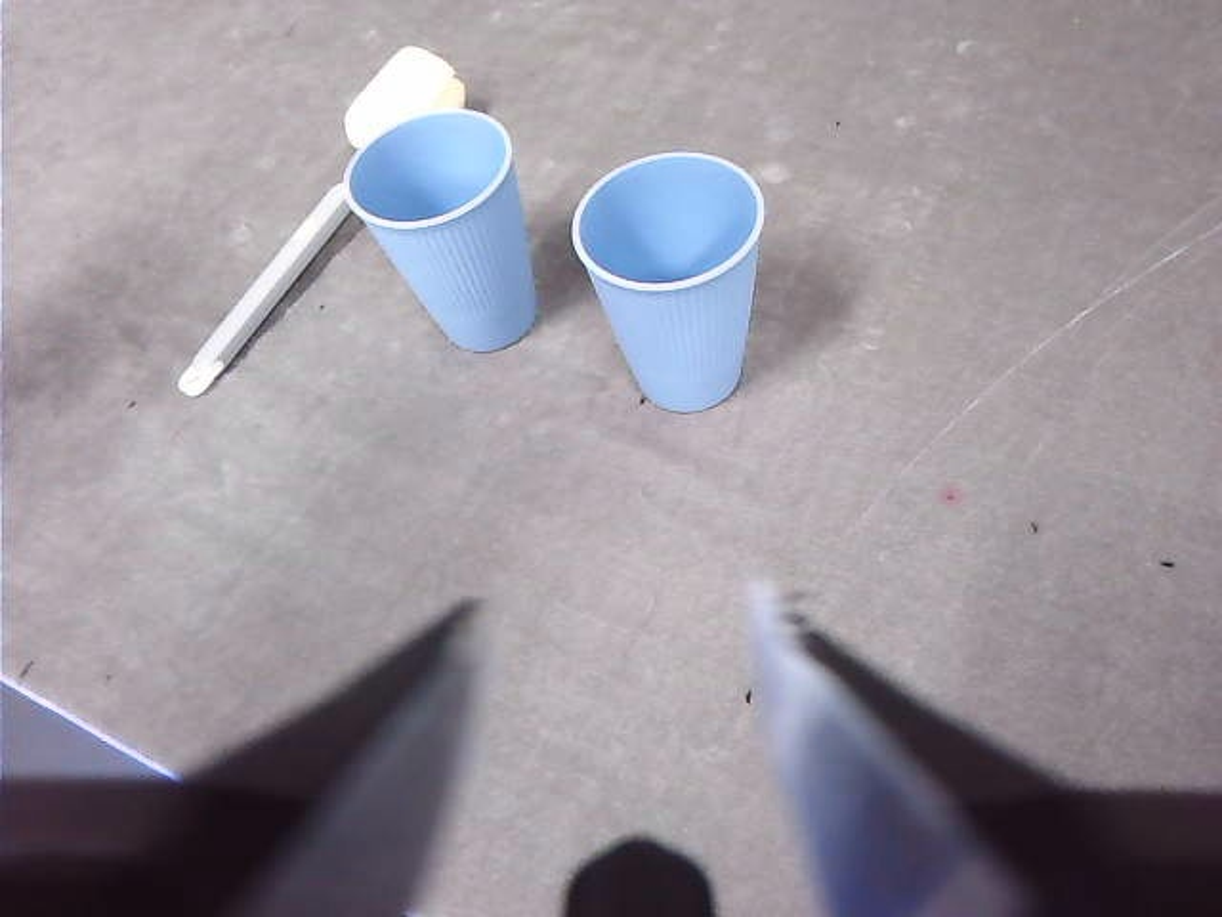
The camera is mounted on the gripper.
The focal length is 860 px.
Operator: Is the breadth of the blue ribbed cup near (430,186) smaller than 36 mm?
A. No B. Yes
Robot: A. No
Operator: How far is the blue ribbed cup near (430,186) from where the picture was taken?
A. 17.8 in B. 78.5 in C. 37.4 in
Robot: A. 17.8 in
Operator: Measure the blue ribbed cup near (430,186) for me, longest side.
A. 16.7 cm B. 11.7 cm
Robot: B. 11.7 cm
